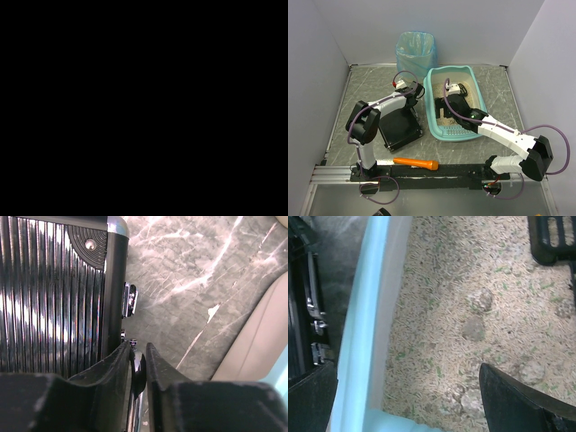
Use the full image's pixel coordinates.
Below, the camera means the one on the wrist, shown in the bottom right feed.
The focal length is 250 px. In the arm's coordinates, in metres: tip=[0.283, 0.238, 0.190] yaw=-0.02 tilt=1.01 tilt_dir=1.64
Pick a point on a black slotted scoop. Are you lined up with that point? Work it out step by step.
Black slotted scoop: at (572, 226)
Spot straight below the gripper: (433, 370)
Offset right in the picture ≈ 0.164 m
Offset up in the picture ≈ 0.162 m
Picture right, in the arm's axes = (cos(yaw), sin(yaw)) = (cos(-0.02), sin(-0.02)) = (1.000, -0.020)
Picture up, in the arm's axes = (-sin(yaw), cos(yaw)) = (0.020, 1.000)
Move = offset right × picture right + offset up × picture up = 0.164 × (1.000, -0.020) + 0.162 × (0.020, 1.000) = (0.167, 0.159) m
Target = tip + move = (0.283, 0.238) + (0.167, 0.159) = (0.450, 0.397) m
Length of the move = √(0.167² + 0.159²) = 0.231 m
Lined up (within 0.02 m)? 0.231 ≥ 0.02, so no
